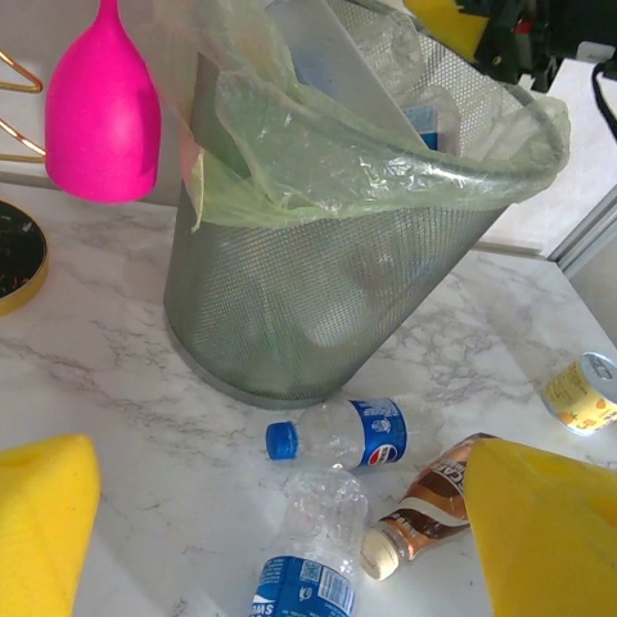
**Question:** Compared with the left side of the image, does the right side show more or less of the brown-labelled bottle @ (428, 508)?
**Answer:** More.

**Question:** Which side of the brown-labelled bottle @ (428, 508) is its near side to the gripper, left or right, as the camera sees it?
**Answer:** Left.

